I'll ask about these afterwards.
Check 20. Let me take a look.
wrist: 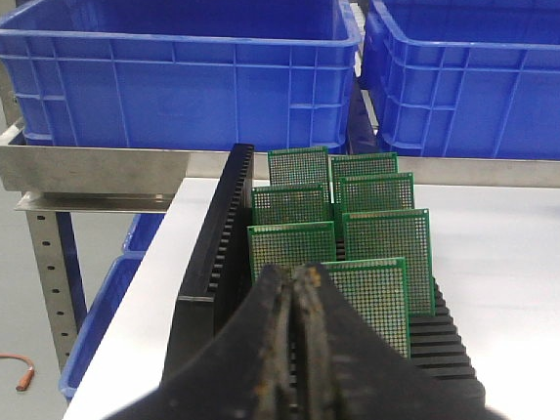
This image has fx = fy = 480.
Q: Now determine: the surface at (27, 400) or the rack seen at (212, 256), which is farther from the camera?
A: The surface at (27, 400) is further away.
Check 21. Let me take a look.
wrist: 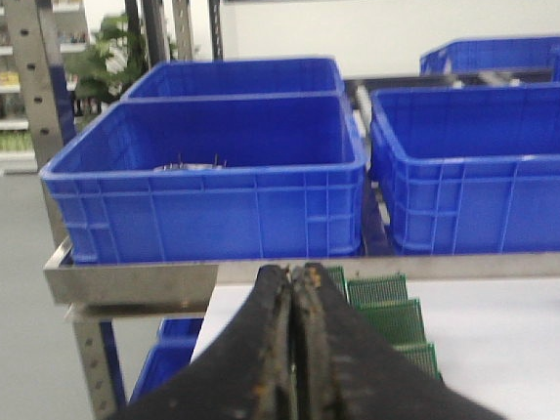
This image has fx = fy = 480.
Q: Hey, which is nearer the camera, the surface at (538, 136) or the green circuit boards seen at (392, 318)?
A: The green circuit boards seen at (392, 318) is closest.
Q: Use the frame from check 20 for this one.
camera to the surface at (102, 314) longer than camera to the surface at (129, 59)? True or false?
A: True.
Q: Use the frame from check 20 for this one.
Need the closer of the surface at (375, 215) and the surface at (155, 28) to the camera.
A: The surface at (375, 215), it seems.
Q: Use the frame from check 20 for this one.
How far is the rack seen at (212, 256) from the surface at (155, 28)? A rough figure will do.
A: Roughly 61 centimetres.
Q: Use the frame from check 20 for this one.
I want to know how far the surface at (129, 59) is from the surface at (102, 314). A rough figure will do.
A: Approximately 53 centimetres.
